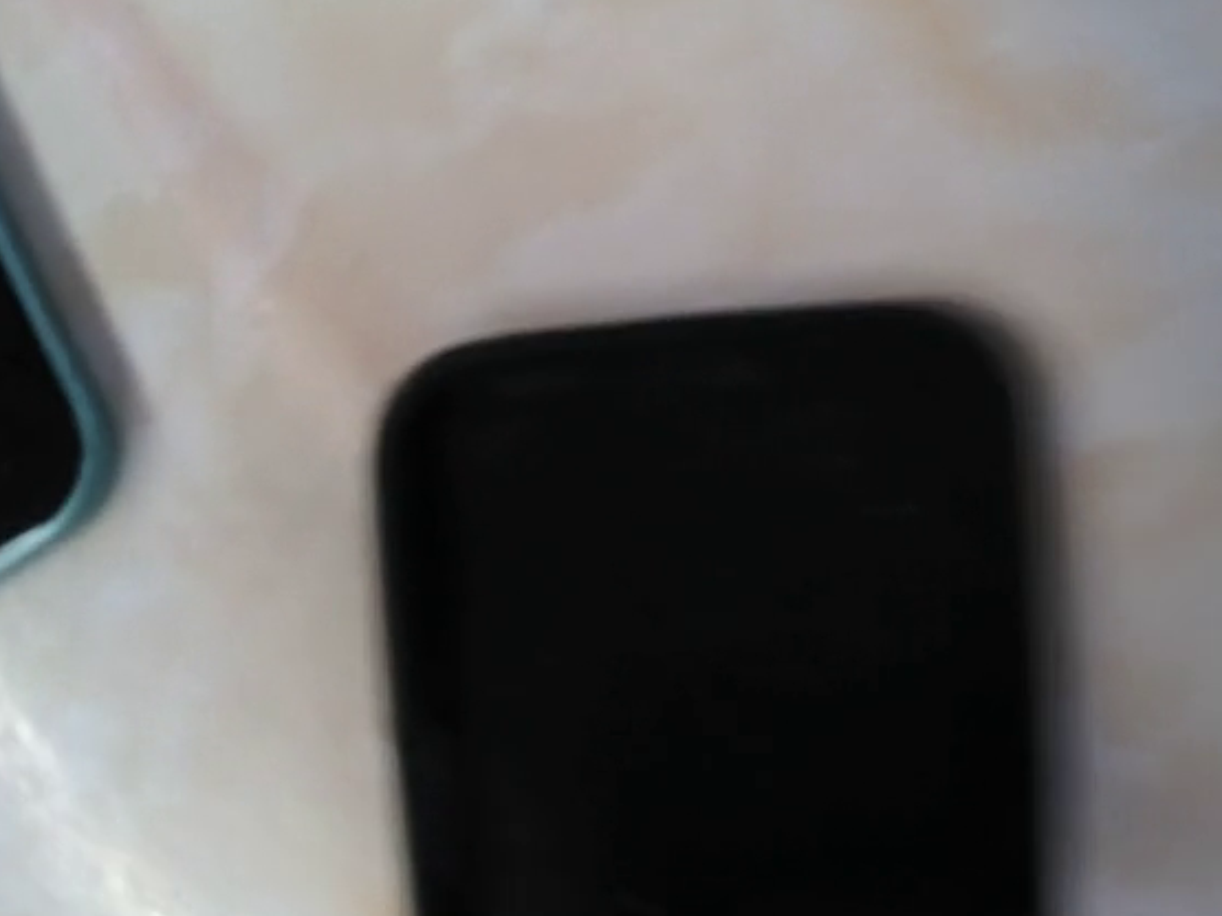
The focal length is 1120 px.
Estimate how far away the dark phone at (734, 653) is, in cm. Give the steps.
True span ≈ 7.7 cm
Edges: (394, 668), (1037, 640)
Span in pixels = √((1037 − 394)² + (668 − 640)²) = 644 px
Depth = focal length × true span ÷ span in pixels = 1120 × 7.7 ÷ 644 = 13.4 cm
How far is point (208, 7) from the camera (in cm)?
13.3
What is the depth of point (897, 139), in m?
0.135
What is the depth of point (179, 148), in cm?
13.2
